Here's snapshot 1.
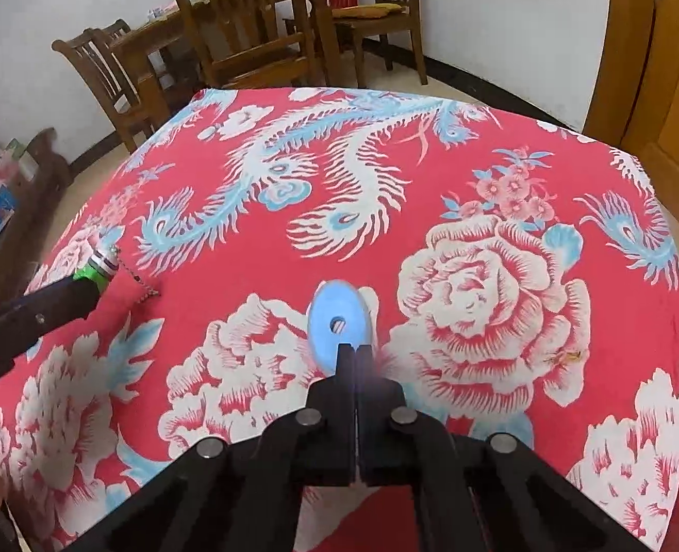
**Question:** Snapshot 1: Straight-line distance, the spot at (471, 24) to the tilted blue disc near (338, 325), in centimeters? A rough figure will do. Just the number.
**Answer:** 161

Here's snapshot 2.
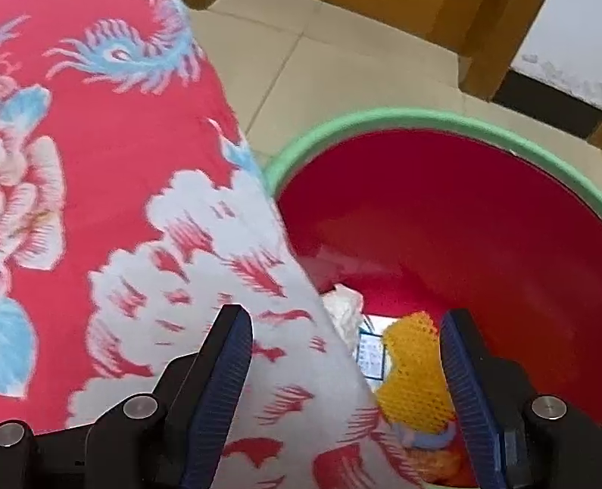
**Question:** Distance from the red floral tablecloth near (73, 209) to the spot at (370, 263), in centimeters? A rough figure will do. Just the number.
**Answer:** 28

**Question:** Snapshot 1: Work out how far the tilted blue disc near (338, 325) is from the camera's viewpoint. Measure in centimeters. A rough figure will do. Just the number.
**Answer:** 15

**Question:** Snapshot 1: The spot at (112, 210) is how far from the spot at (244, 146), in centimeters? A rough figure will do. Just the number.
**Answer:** 16

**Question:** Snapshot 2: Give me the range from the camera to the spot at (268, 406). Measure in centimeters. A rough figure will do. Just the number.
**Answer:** 15

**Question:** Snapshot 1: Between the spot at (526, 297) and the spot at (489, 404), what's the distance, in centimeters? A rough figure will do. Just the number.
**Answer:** 6

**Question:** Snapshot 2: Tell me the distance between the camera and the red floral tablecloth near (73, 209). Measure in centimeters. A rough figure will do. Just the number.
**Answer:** 18

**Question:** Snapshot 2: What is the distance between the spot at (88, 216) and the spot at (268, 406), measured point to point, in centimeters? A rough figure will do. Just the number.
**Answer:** 10

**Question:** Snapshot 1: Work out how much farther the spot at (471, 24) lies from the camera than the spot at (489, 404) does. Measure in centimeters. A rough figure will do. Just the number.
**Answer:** 92

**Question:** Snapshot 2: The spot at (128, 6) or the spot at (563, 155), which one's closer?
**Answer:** spot at (128, 6)

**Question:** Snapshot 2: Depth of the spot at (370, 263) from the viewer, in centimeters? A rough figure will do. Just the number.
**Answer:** 41

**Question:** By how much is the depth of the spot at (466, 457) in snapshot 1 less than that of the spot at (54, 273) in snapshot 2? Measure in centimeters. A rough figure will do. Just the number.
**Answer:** 10

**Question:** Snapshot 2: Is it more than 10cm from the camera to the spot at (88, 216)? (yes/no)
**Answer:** Yes.

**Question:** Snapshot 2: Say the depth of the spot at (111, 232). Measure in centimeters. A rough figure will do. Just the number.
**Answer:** 18

